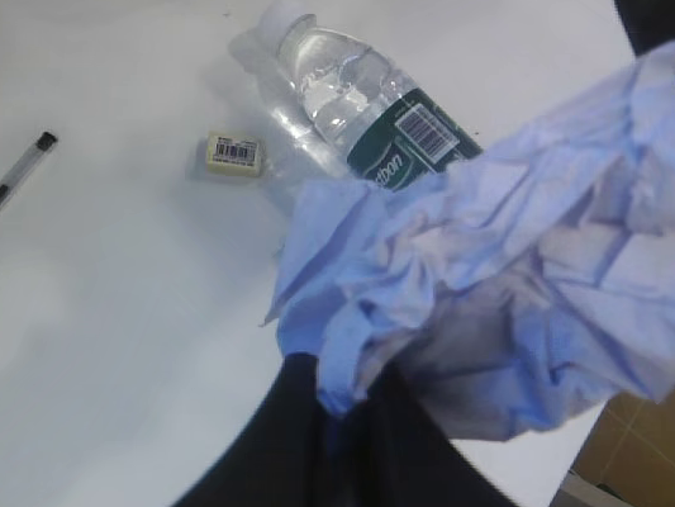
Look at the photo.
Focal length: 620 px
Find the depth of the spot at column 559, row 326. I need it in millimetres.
105
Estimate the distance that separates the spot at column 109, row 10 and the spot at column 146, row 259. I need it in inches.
6.4
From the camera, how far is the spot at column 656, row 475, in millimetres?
1142
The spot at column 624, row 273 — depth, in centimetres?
10.0
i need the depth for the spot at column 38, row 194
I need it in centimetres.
34.0
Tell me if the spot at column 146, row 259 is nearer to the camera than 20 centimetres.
Nope
